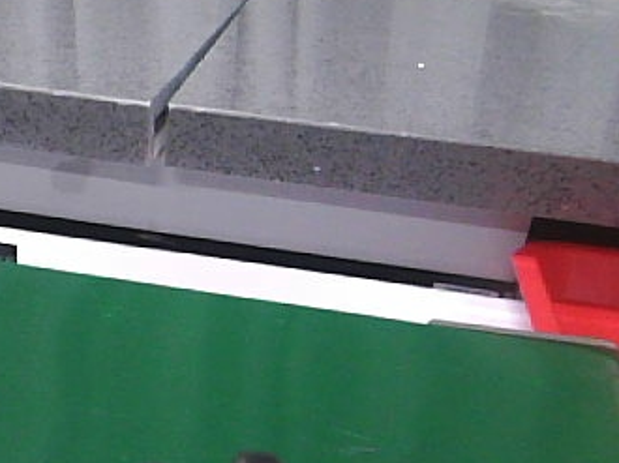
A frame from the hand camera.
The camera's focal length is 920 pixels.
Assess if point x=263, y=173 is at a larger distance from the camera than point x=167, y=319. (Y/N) Y
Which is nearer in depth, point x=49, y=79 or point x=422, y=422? Point x=422, y=422 is the nearer one.
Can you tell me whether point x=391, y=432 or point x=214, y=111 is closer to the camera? Point x=391, y=432 is closer to the camera.
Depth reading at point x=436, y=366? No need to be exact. About 36 cm from the camera.
